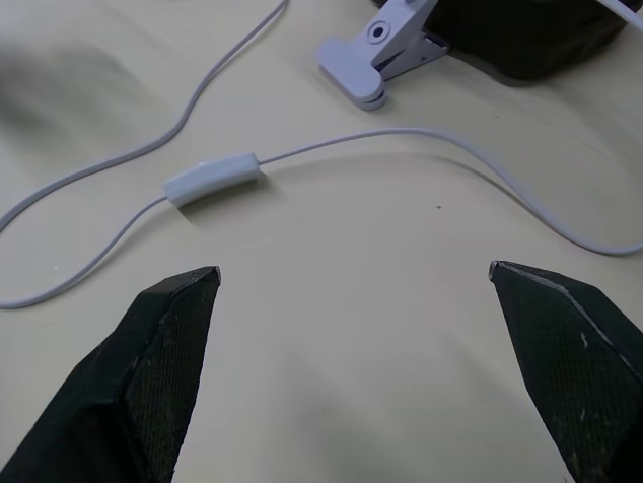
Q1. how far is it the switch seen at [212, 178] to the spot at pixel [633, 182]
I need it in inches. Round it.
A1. About 10 inches, straight-line.

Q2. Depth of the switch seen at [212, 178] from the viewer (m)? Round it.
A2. 0.24 metres, roughly.

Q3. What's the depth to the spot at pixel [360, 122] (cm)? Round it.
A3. About 29 centimetres.

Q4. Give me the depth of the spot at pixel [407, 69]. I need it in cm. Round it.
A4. About 31 centimetres.

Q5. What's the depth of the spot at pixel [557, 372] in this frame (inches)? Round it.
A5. The spot at pixel [557, 372] sits about 3 inches away.

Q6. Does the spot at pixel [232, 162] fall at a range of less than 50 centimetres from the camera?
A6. Yes.

